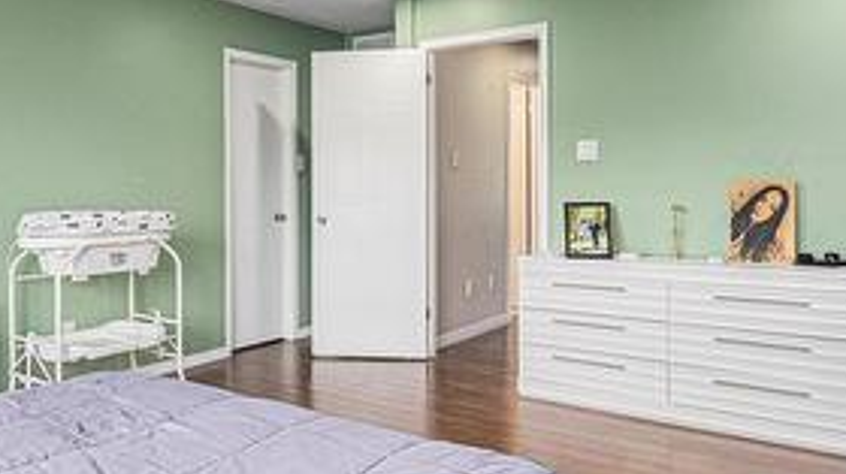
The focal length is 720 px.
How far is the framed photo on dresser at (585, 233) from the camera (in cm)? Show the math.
Opposite edges: (588, 200), (588, 259)
Actual span ≈ 33.6 cm
Apparent span = 259 − 200 = 59 px
Distance = focal length × actual span / apparent span = 720 × 33.6 / 59 = 410.0 cm
